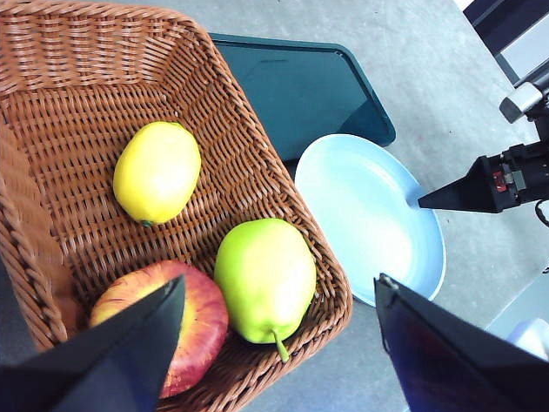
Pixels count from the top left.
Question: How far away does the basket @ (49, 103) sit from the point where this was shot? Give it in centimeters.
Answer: 30.5

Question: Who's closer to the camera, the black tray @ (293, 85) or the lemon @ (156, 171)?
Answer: lemon

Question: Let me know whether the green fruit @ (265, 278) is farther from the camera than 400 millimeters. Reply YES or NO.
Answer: NO.

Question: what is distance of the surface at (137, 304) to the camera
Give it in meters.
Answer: 0.087

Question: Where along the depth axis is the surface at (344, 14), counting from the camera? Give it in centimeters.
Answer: 61.5

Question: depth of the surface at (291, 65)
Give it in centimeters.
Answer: 48.7

